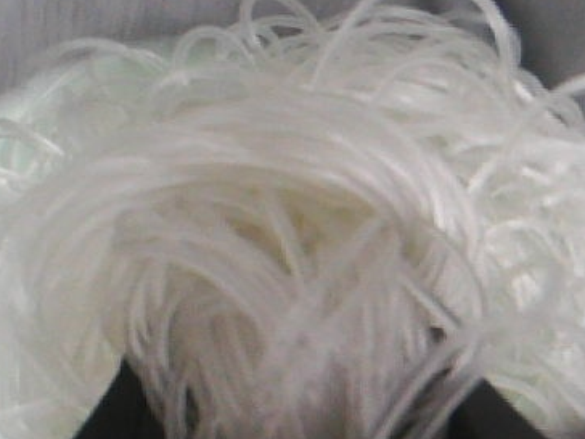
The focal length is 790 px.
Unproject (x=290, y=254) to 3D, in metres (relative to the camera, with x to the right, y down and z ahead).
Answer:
(0.000, 0.005, 0.106)

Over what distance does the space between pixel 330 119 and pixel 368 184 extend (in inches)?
0.54

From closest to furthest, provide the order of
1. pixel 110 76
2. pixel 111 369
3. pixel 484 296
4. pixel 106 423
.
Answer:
1. pixel 106 423
2. pixel 484 296
3. pixel 111 369
4. pixel 110 76

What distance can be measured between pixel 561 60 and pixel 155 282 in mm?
133

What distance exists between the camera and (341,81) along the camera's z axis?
0.15m

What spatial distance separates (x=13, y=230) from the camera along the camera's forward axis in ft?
0.51

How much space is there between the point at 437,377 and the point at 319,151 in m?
0.04

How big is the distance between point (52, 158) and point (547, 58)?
0.13m

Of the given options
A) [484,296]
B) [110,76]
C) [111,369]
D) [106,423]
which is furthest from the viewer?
[110,76]

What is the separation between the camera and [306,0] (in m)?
0.23

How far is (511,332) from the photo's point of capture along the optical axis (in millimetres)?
146

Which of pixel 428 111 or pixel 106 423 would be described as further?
pixel 428 111

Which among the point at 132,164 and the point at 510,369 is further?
the point at 510,369

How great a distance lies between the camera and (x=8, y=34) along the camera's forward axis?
0.22m

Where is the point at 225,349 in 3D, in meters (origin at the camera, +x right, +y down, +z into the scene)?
(-0.008, 0.016, 0.095)

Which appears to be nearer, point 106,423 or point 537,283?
point 106,423

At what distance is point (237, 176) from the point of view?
0.390 ft

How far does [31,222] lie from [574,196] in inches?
4.37

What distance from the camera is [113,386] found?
97 millimetres

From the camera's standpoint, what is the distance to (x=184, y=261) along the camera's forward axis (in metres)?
0.11

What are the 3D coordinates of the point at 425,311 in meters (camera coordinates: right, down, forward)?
(0.017, 0.012, 0.101)

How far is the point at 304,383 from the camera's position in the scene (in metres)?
0.09
